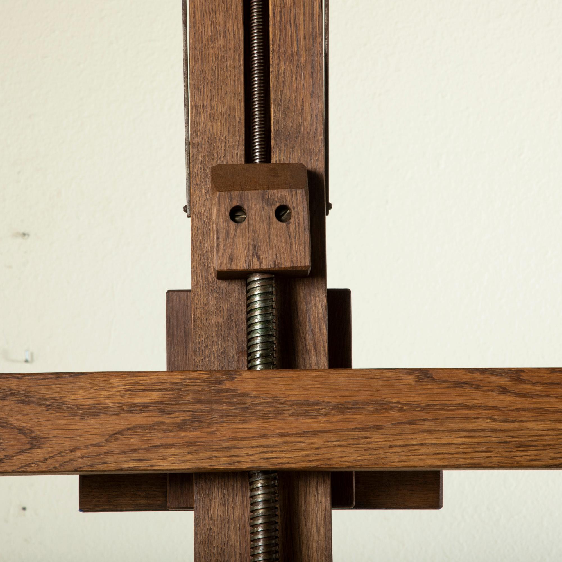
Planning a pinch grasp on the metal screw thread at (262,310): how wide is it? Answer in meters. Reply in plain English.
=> About 0.022 m across.
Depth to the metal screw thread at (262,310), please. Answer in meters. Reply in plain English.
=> 0.894 m, roughly.
